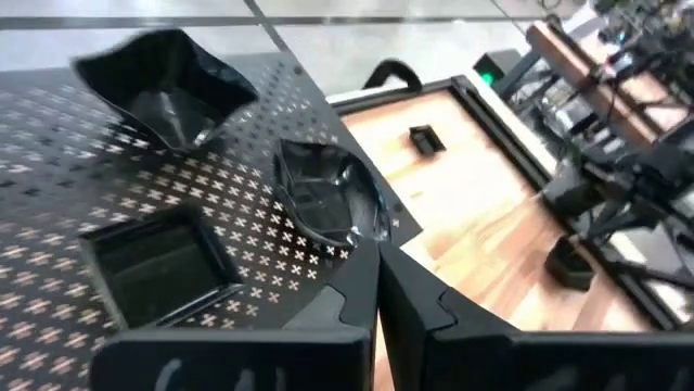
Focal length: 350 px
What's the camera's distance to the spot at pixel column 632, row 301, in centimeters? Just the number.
68.3
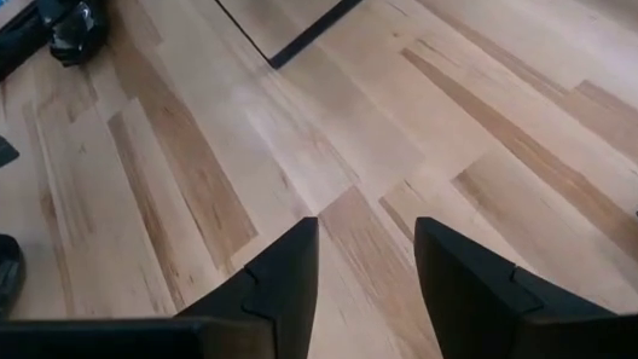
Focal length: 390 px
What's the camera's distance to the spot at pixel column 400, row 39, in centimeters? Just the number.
32.4
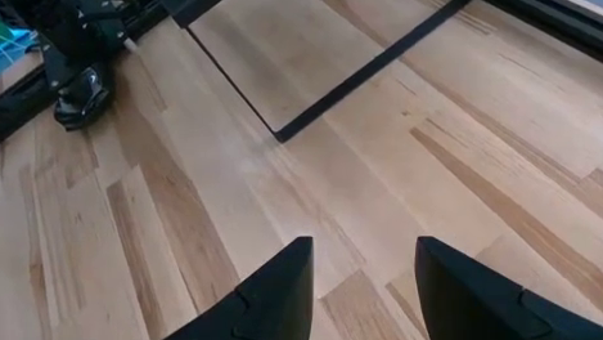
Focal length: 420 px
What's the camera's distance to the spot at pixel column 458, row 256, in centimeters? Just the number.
8.9
